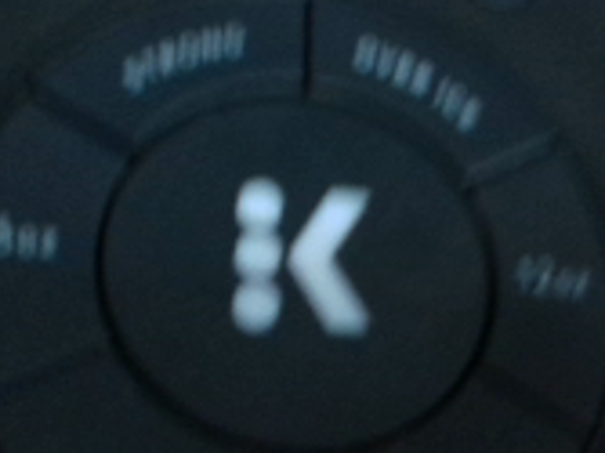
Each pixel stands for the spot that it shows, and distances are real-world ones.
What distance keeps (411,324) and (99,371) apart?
0.031 m

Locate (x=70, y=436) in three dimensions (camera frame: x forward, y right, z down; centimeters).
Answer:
(10.6, -2.1, 1.9)

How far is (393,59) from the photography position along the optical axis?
0.398 feet

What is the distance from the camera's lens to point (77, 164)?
0.369 ft

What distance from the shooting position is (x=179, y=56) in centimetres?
11.7

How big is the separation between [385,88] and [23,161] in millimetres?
39

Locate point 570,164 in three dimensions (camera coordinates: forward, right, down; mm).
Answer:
(121, 30, -7)

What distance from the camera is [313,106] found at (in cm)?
11.8

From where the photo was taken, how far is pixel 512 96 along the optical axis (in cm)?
12.3

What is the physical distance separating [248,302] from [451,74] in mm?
35

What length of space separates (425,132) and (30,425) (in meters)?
0.050

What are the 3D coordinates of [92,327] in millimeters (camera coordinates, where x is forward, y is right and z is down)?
(109, -20, 10)

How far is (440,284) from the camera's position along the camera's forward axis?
11.5 centimetres

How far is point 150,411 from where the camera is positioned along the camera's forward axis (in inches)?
4.24

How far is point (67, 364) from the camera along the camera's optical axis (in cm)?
10.7

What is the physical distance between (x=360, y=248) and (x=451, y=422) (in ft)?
0.065

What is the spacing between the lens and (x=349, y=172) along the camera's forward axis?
0.383 feet
